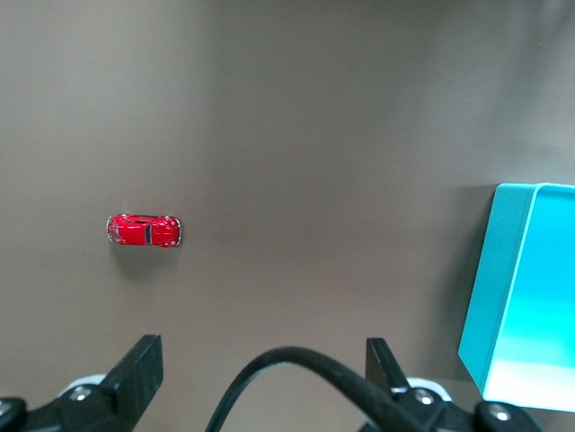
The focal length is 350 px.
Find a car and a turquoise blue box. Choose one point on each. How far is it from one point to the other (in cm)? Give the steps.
Car: pixel (137, 229), depth: about 47.2 cm
Turquoise blue box: pixel (517, 339), depth: about 53.7 cm
Offset across the image: about 59.0 cm
Depth offset = 53.7 - 47.2 = 6.5 cm
Total distance = sqrt(offset across the image^2 + depth offset^2) = sqrt(59.0^2 + 6.5^2) = 59.4 cm
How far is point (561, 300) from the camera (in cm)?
52.2
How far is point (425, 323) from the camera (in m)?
0.525
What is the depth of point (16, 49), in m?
0.456
